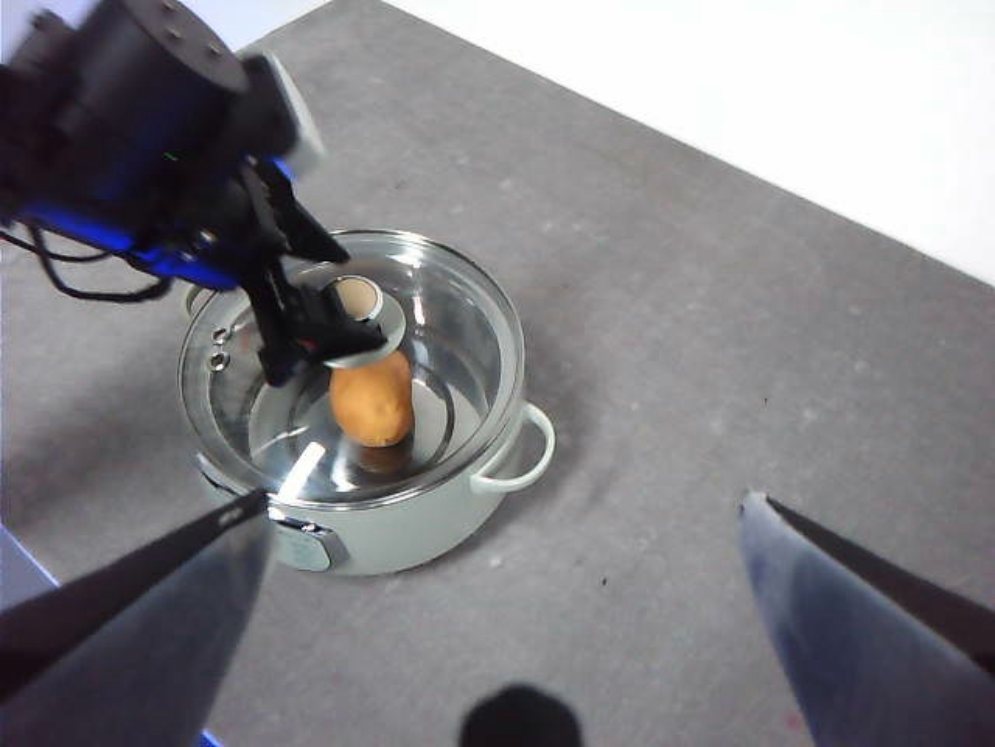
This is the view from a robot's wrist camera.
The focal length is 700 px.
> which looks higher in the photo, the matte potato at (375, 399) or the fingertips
The matte potato at (375, 399).
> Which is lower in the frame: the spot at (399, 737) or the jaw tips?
The spot at (399, 737).
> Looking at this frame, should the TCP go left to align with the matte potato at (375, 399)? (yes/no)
yes
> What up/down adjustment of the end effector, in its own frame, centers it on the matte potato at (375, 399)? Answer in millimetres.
134mm down.
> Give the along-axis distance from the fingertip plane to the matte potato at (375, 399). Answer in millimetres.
Approximately 359mm.
